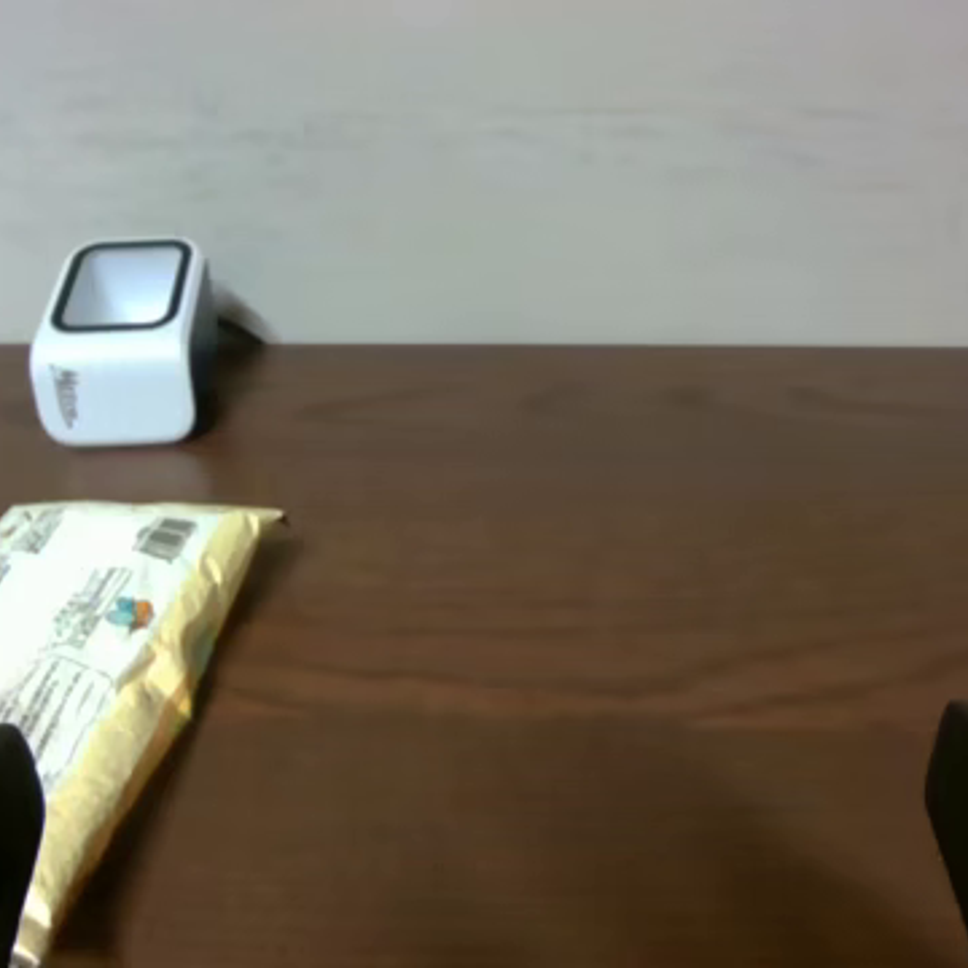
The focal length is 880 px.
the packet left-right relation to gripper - Left
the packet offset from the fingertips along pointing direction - 17.7 cm
